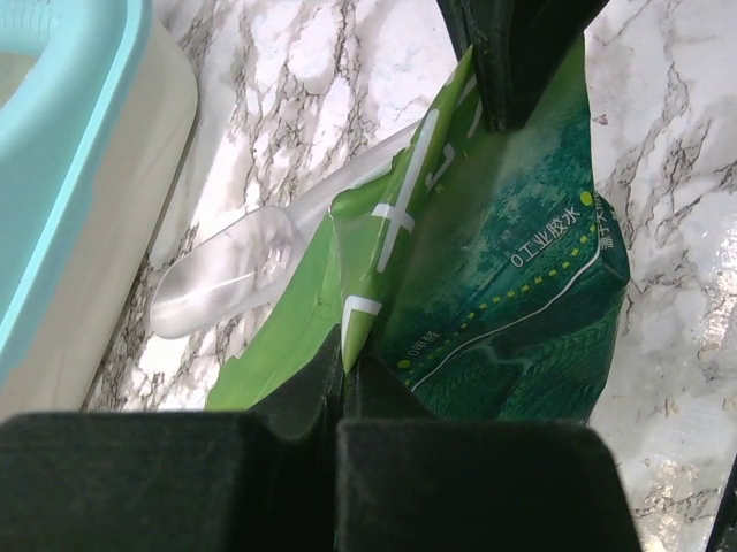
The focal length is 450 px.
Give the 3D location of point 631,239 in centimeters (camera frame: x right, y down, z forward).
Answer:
(14.4, -2.3, 24.7)

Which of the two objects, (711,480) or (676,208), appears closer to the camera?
(711,480)

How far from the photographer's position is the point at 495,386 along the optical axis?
0.172m

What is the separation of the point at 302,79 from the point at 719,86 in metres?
0.276

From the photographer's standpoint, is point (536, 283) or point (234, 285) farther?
point (234, 285)

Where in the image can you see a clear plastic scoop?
[230, 270]

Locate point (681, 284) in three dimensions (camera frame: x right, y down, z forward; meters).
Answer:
(0.163, 0.002, 0.234)

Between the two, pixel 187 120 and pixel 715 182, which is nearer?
pixel 715 182

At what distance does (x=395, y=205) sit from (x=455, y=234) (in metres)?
0.041

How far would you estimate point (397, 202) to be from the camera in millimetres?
106

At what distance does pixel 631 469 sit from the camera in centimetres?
22.6

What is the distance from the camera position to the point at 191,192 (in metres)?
0.379

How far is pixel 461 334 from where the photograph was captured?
0.149 metres

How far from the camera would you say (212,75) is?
1.307 ft

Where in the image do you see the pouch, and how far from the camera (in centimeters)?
(507,299), 14.6 centimeters

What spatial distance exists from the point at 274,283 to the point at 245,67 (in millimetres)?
199

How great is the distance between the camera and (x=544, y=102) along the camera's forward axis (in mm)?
141

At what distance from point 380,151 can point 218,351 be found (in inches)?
7.41

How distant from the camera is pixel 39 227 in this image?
11.31 inches
